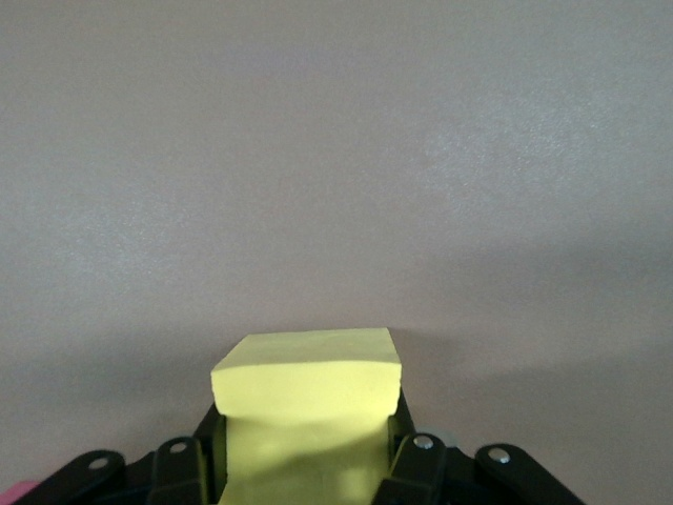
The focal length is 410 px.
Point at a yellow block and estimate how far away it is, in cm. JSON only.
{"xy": [307, 400], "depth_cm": 12.9}
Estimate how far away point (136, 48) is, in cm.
19.0
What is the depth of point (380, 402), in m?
0.129
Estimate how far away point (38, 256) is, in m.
0.194
